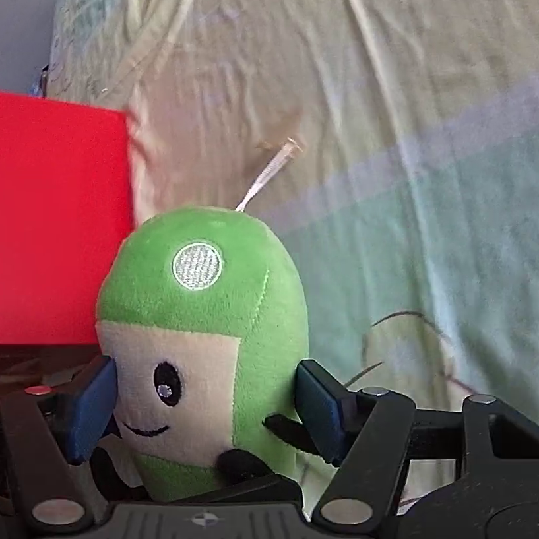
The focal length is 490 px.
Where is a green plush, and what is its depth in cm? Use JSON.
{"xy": [202, 307], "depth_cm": 12.7}
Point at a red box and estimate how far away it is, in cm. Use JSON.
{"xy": [47, 217], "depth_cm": 33.8}
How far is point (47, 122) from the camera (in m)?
0.35
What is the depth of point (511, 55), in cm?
11.9
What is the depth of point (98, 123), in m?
0.37
